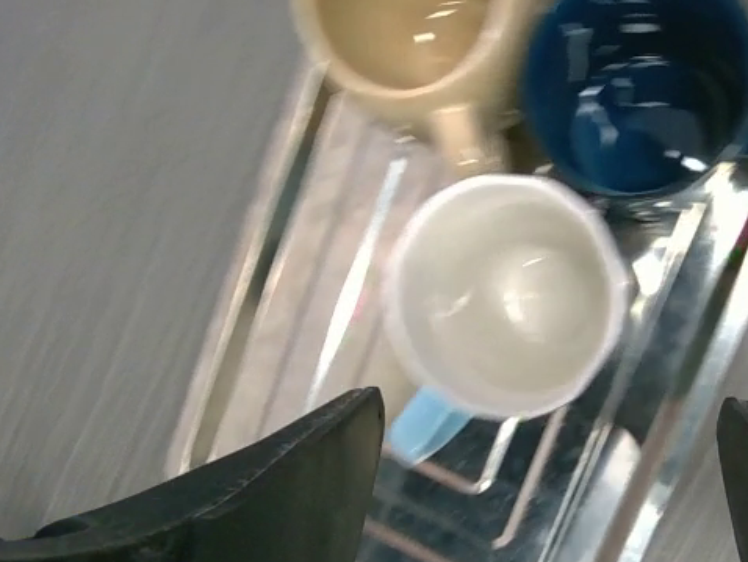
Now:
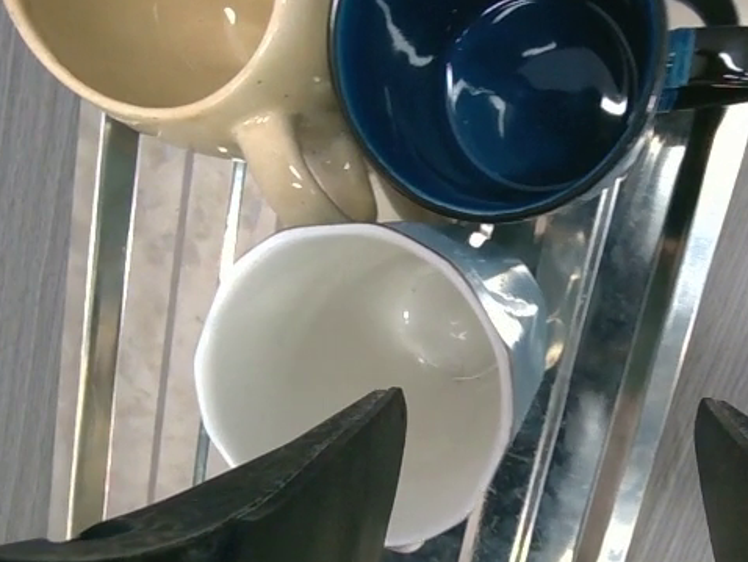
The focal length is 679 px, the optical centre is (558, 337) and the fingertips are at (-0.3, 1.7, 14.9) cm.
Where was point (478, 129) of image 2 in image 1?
[593, 150]
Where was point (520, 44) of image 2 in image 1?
[638, 93]
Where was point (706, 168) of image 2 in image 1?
out of view
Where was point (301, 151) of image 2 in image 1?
[476, 137]
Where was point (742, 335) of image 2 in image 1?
out of view
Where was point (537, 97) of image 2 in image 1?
[641, 136]
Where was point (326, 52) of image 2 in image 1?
[509, 70]
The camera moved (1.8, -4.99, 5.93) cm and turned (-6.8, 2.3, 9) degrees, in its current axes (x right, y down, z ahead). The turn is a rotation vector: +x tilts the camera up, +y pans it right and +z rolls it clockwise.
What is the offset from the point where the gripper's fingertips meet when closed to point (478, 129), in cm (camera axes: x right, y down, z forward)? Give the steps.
Same point in image 1: (593, 150)
Lens distortion: small
Without the rotation = (593, 150) rotated by (6.8, -2.3, -9) degrees = (529, 59)
Shift in y = 59 - 129 = -70 px
Pixels from centre = 59 - 337 = -278 px
Depth = (focal length * move down - pixels from centre * move ahead) / shift = (679 * (-4.99) - (-278) * 5.93) / (-70) = (-3388.21 - (-1648.54)) / (-70) = -1739.67 / (-70) = 24.9 cm
Right of the camera = (x - centre x) * depth / focal length = (478 - 558) * 24.9 / 679 = -2.9 cm
Down from the camera = (y - centre y) * depth / focal length = (129 - 337) * 24.9 / 679 = -7.6 cm
From the fingertips = (right, down, depth) - fingertips = (-2.9, -7.6, 24.9) - (-0.3, 1.7, 14.9) = (-2.6, -9.3, 10.0) cm
Between the fingers? no
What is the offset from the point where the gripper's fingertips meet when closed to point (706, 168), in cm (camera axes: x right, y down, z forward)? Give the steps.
Same point in image 1: out of view, so can't triangulate
Depth by eye ~ 24.6 cm
Right of the camera = (x - centre x) * depth / focal length = (706 - 558) * 24.6 / 679 = 5.4 cm
Down from the camera = (y - centre y) * depth / focal length = (168 - 337) * 24.6 / 679 = -6.1 cm
From the fingertips = (right, down, depth) - fingertips = (5.4, -6.1, 24.6) - (-0.3, 1.7, 14.9) = (5.7, -7.8, 9.7) cm
Between the fingers? no
